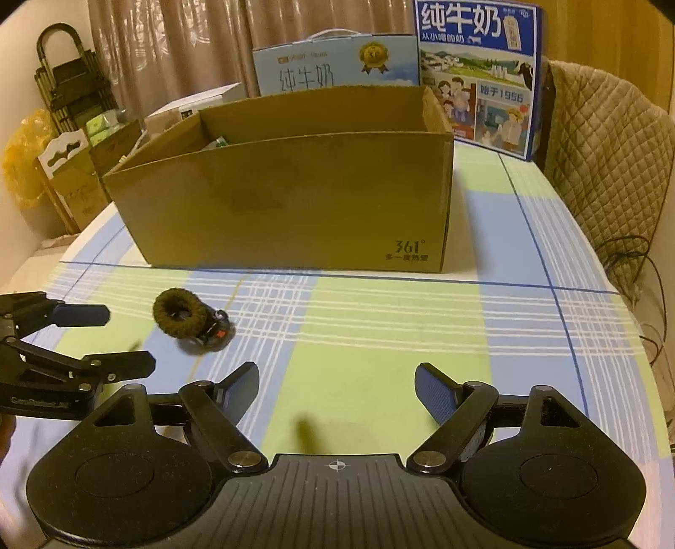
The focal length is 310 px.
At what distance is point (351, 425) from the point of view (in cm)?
19.0

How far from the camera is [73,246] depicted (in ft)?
1.40

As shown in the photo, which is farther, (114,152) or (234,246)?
(114,152)

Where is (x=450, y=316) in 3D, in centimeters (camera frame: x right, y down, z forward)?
(9.1, 1.9, 24.3)

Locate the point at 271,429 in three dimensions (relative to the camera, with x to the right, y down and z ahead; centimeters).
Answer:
(-4.3, 9.1, 19.2)

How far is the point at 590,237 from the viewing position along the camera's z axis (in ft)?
1.85

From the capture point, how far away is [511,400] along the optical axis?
0.08m

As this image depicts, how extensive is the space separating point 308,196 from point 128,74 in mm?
1944

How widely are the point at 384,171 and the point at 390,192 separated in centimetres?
1.8

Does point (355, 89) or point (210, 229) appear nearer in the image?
point (210, 229)

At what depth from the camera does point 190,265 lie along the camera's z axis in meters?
0.33

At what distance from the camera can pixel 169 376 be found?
0.749 ft

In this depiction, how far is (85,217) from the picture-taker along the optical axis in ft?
3.29

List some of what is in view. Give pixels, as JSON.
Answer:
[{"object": "folded trolley", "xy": [68, 80]}, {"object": "quilted chair", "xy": [608, 169]}]

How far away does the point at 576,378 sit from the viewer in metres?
0.18

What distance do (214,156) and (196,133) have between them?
0.774 ft

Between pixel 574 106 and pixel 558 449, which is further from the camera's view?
pixel 574 106

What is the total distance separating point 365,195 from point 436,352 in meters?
0.13
